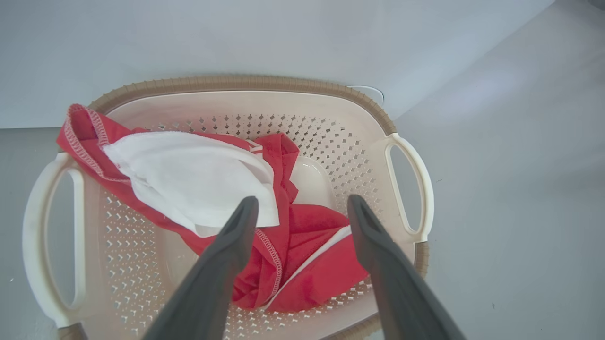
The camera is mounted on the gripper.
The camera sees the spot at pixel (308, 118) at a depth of 10.8in.
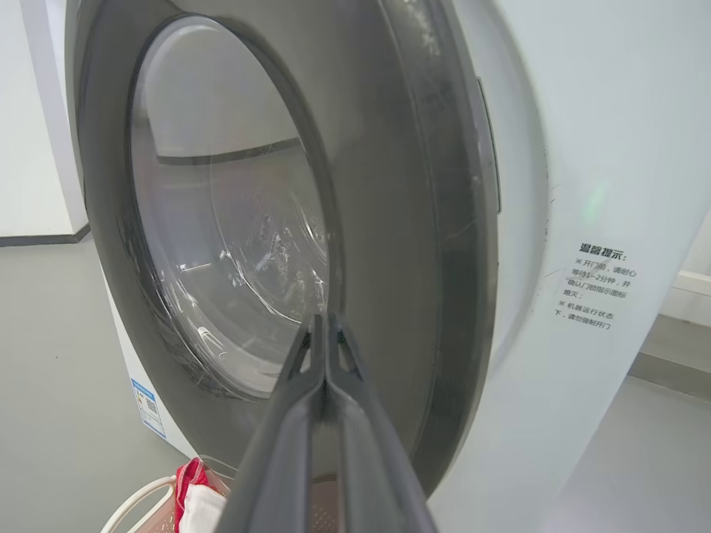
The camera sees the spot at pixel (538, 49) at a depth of 7.2in.
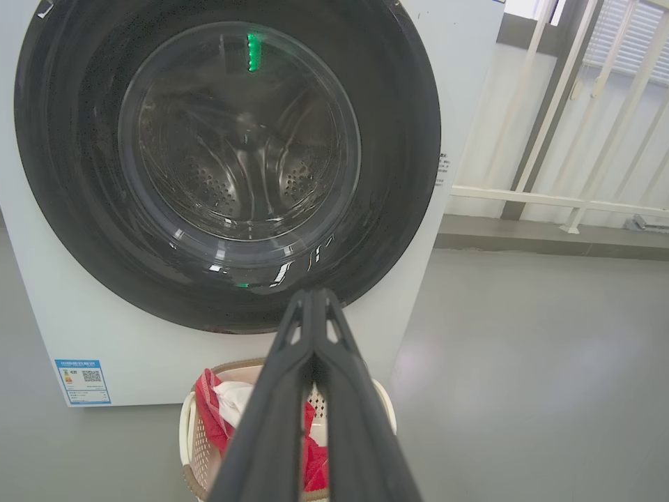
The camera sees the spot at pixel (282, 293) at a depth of 19.0in.
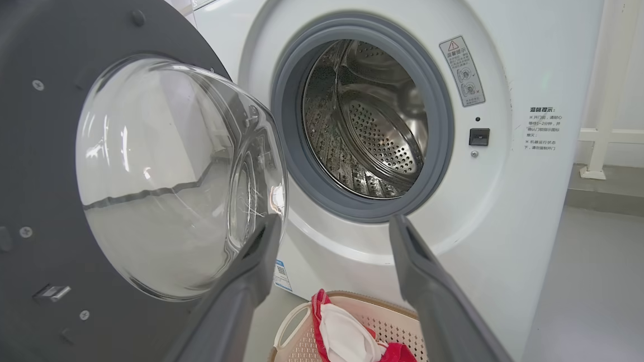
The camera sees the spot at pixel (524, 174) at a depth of 11.9in.
